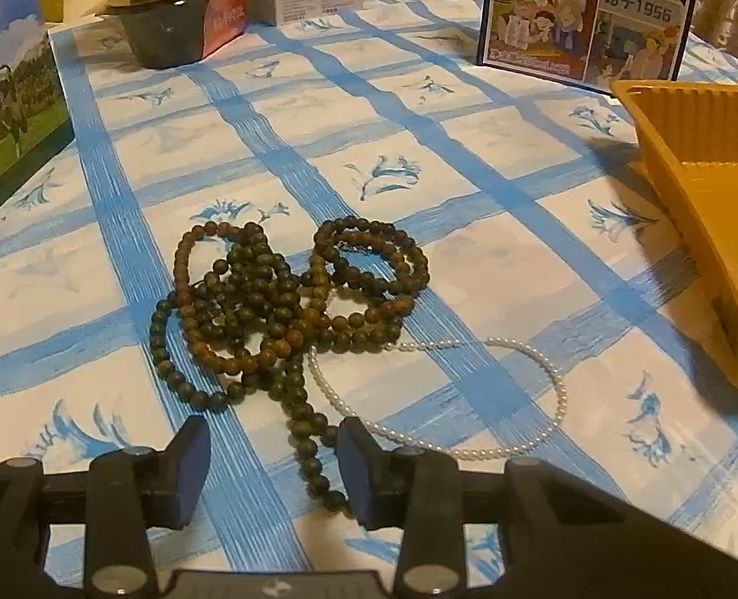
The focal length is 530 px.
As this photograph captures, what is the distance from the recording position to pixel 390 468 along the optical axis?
0.336ft

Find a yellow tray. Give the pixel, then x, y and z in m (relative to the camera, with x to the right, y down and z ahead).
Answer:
(667, 131), at (0.255, -0.136, 0.377)

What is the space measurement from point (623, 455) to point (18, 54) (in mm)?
432

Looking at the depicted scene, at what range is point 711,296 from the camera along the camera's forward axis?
28.2 cm

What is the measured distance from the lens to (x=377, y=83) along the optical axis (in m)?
0.454

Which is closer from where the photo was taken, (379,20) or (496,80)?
(496,80)

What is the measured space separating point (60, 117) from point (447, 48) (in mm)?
406

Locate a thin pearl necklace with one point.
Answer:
(517,388)

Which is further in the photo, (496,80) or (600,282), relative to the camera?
(496,80)

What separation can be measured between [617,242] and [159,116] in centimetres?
35.9

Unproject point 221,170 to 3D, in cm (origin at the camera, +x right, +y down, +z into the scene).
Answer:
(-9.7, -8.7, 33.8)

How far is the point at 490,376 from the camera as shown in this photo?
0.235 m

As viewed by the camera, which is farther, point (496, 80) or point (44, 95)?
point (496, 80)

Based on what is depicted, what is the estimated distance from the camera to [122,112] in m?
0.401

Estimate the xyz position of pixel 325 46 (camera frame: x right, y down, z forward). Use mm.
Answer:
(-38, -270, 521)

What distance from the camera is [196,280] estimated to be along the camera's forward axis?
265 mm

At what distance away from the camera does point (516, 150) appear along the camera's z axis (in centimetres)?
38.3

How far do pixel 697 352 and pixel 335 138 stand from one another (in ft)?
0.925

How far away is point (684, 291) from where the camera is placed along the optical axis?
0.287 meters

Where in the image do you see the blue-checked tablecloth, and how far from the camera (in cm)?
[468,146], 38.1 cm
